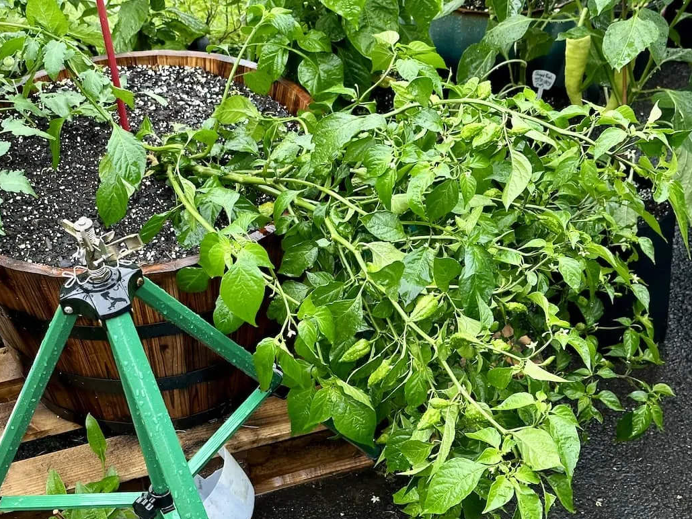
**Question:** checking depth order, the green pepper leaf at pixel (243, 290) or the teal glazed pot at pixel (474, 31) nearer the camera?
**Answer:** the green pepper leaf

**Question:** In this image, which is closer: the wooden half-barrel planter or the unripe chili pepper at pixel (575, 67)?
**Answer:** the wooden half-barrel planter

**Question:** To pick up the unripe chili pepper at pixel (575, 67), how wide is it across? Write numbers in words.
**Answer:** four centimetres

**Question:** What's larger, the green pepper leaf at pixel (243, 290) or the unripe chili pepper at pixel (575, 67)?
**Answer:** the unripe chili pepper

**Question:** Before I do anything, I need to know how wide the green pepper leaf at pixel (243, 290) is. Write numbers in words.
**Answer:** six centimetres

